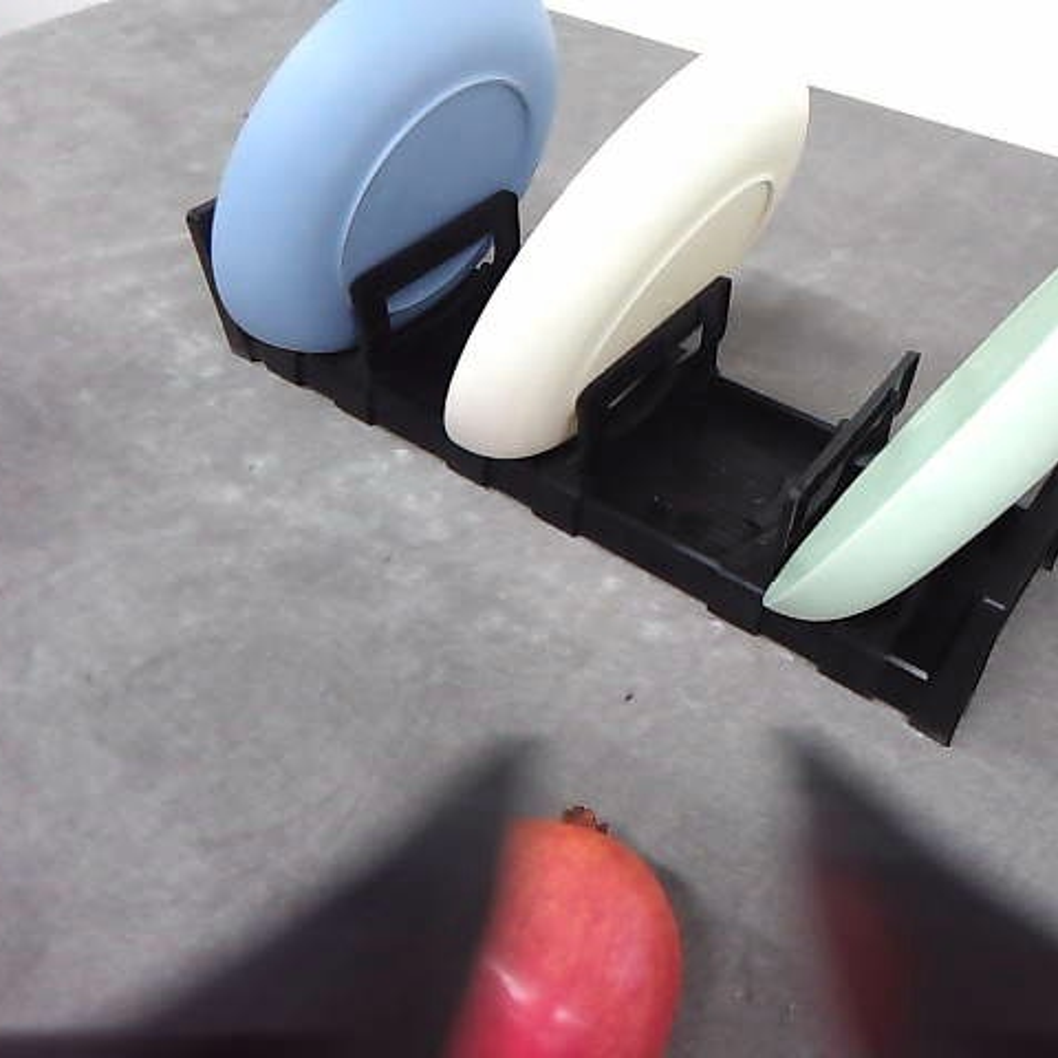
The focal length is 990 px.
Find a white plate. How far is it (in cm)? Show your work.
Location: (664, 210)
Opposite edges: (456, 441), (784, 77)
Apparent size = √((784 − 456)² + (441 − 77)²) = 490 px
Real size ≈ 17.2 cm
Distance = focal length × real size ÷ apparent size = 990 × 17.2 ÷ 490 = 34.8 cm
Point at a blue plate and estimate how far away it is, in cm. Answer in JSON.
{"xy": [408, 109], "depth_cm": 37.9}
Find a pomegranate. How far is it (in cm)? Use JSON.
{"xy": [576, 979], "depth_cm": 23.9}
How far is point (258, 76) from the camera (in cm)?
73.5
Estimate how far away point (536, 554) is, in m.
0.425
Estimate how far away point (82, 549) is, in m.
0.419
